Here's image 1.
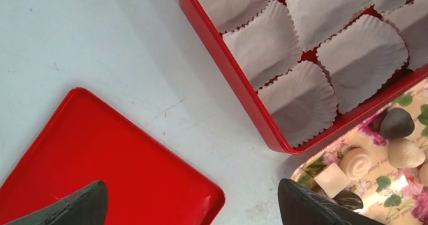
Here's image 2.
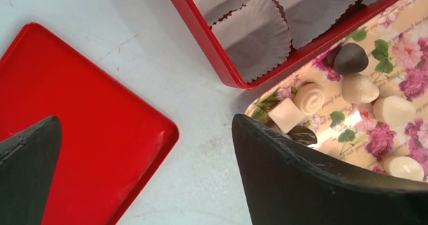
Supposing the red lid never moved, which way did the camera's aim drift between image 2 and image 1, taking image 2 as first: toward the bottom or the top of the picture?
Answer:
the top
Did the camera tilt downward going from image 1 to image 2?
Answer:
yes
